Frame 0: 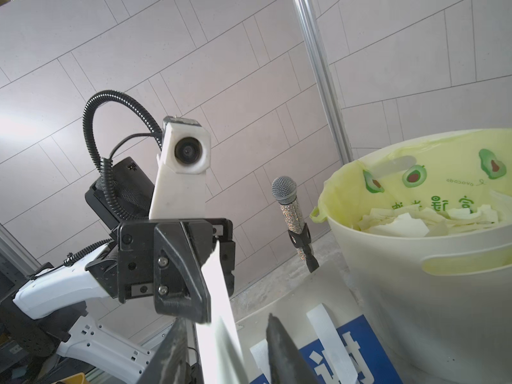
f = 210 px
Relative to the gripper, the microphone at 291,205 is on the right.
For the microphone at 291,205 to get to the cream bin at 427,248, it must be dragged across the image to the right.
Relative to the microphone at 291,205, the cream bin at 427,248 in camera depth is closer.
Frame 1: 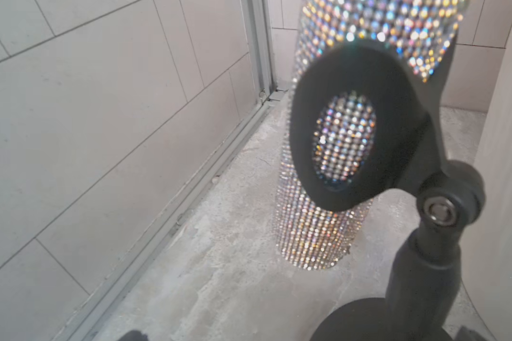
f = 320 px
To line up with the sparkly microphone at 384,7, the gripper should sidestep right.
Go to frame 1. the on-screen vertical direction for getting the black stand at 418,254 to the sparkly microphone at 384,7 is up
